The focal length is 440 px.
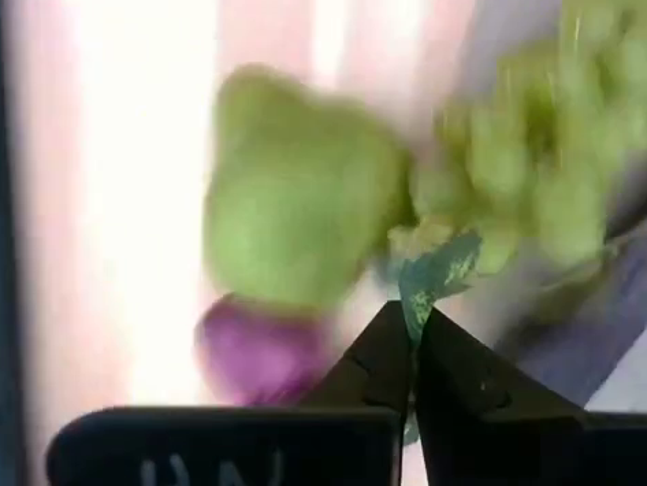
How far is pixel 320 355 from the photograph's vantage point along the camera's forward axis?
0.175 m

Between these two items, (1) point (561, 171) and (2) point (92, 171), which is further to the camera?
(2) point (92, 171)

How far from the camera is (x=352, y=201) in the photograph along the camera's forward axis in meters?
0.153

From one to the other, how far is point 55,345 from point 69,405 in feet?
0.115

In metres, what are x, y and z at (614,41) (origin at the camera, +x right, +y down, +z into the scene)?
(0.083, -0.058, 0.118)

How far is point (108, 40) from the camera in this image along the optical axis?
21.6cm

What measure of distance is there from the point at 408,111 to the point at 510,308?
0.096m

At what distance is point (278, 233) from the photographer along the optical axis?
152 millimetres

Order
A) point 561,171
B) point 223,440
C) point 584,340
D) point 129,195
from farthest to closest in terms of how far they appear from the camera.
1. point 129,195
2. point 584,340
3. point 561,171
4. point 223,440

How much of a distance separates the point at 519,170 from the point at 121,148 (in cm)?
18.4

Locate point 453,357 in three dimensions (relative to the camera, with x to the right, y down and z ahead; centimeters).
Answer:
(2.2, 1.9, 7.2)

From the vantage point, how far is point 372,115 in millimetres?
190

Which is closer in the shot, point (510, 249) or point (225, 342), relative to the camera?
point (510, 249)

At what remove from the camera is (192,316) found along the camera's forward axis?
0.229 meters

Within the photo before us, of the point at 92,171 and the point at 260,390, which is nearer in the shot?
the point at 260,390

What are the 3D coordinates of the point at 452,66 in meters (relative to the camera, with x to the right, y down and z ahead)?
(0.053, -0.073, 0.179)

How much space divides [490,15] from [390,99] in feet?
0.168

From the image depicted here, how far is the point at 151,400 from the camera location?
244 mm

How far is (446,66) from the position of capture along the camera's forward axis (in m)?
0.179

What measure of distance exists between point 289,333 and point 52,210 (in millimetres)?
152

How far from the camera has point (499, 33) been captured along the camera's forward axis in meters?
0.172

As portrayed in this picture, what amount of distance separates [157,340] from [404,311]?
17.8 cm

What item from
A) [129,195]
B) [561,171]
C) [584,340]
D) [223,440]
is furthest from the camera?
[129,195]
